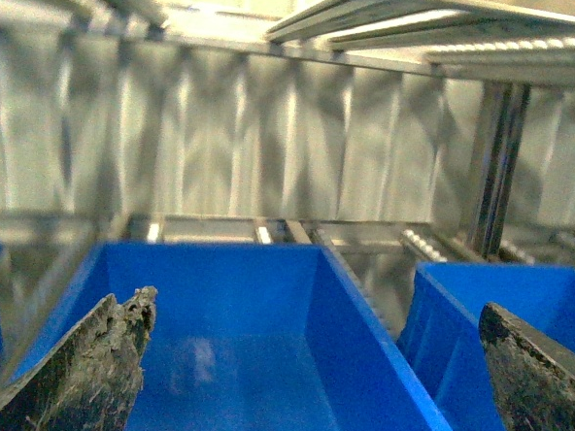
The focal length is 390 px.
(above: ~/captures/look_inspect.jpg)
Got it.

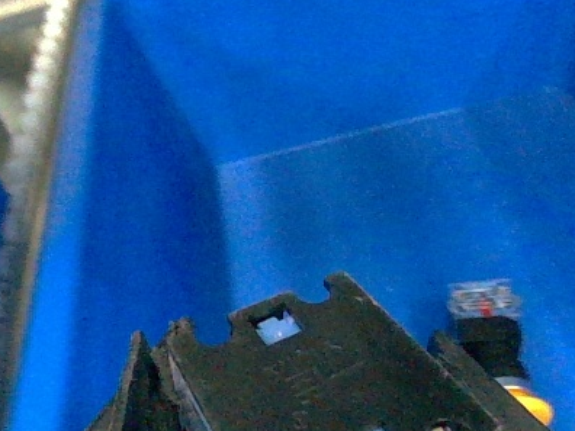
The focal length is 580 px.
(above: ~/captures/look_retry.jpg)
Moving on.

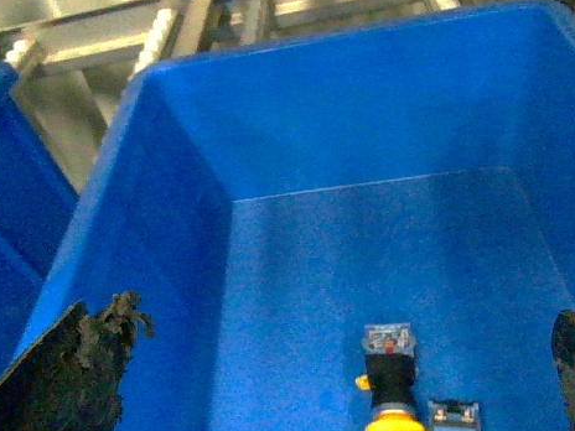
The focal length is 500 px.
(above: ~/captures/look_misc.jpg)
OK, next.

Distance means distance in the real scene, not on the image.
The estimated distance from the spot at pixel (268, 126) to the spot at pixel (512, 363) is 286 millimetres.
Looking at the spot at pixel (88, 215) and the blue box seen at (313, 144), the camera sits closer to the spot at pixel (88, 215).
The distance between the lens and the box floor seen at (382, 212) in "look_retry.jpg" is 415 millimetres.
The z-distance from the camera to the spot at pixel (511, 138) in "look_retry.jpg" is 438 millimetres.
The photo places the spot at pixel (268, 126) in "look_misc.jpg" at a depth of 466 millimetres.
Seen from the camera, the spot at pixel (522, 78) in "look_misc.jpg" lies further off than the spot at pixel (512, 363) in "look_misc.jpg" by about 63 millimetres.
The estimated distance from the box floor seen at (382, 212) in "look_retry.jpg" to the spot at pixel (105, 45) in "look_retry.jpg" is 215 millimetres.
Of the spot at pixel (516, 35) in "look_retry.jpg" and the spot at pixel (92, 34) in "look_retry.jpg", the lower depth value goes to the spot at pixel (92, 34) in "look_retry.jpg".
